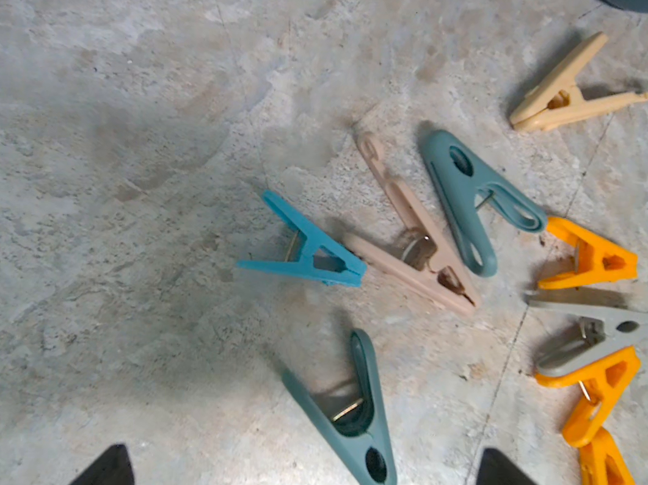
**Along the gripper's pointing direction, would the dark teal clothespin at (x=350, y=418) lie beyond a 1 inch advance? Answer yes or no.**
yes

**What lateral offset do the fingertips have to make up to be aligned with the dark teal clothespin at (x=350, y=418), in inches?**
right: 0.7 inches

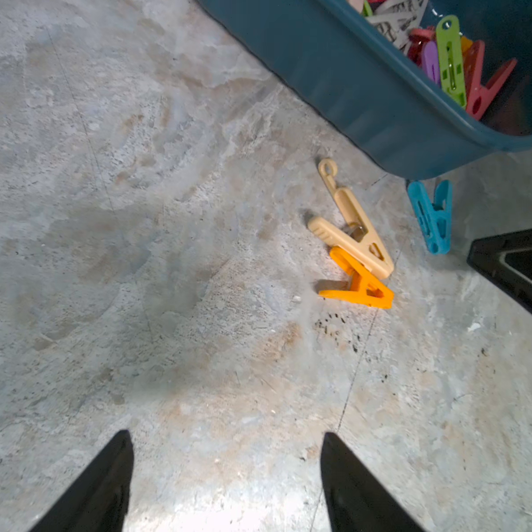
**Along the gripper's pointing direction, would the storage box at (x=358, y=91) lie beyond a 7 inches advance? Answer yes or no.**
no

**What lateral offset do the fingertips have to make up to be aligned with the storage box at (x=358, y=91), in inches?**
right: 2.9 inches

